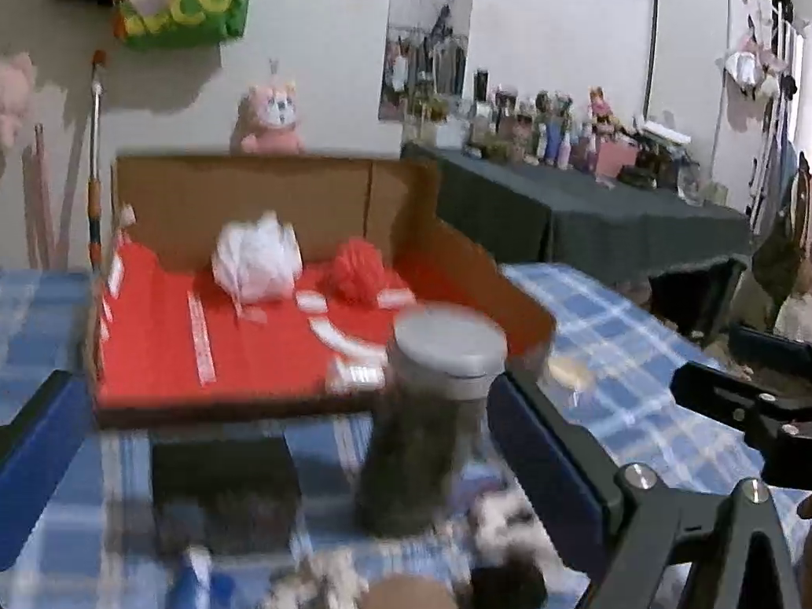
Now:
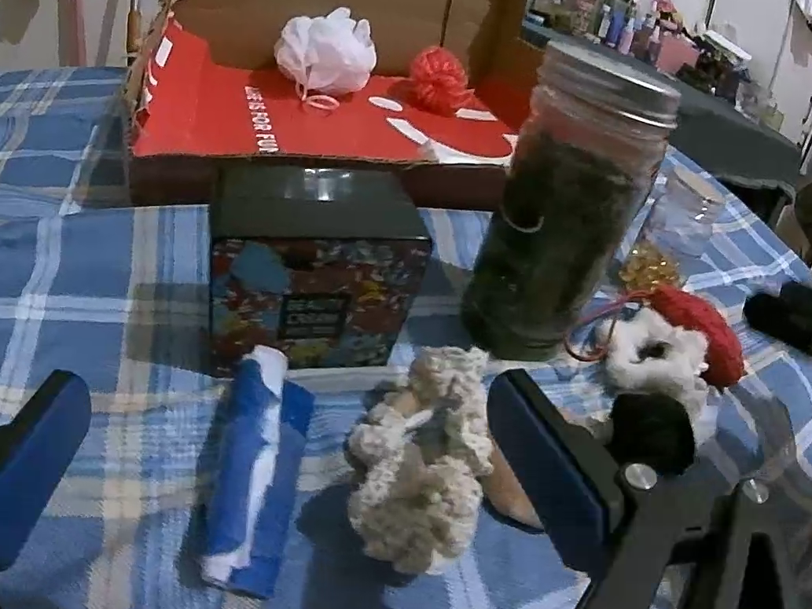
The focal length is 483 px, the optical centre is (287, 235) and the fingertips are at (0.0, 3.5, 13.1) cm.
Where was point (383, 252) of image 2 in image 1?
[268, 499]
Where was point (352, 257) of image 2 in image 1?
[246, 501]
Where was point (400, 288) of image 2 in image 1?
[284, 515]
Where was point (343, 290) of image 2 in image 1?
[243, 517]
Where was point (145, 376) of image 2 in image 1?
[119, 565]
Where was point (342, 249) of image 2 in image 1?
[238, 498]
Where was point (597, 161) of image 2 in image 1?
[436, 411]
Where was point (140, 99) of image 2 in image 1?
[98, 333]
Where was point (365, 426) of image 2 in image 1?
[267, 598]
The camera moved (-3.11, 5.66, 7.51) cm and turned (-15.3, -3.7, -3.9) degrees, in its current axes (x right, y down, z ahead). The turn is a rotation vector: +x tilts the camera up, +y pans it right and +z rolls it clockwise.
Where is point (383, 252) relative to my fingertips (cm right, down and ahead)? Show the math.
Same point in image 1: (268, 499)
Lens distortion: too large to triangulate
Depth ≈ 14.2 cm
Right of the camera = (x − centre x) × depth / focal length = (383 − 287) × 14.2 / 483 = 2.8 cm
Down from the camera = (y − centre y) × depth / focal length = (252 − 235) × 14.2 / 483 = 0.5 cm
Offset = (right, down, depth) − fingertips = (2.8, 0.5, 14.2) − (0.0, 3.5, 13.1) = (2.8, -3.0, 1.1) cm
Between the fingers? no
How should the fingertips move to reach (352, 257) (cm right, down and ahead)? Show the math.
Same point in image 1: (246, 501)
Lens distortion: too large to triangulate
Depth ≈ 14.2 cm
Right of the camera = (x − centre x) × depth / focal length = (352 − 287) × 14.2 / 483 = 1.9 cm
Down from the camera = (y − centre y) × depth / focal length = (257 − 235) × 14.2 / 483 = 0.6 cm
Offset = (right, down, depth) − fingertips = (1.9, 0.6, 14.2) − (0.0, 3.5, 13.1) = (1.9, -2.9, 1.1) cm
Between the fingers? no
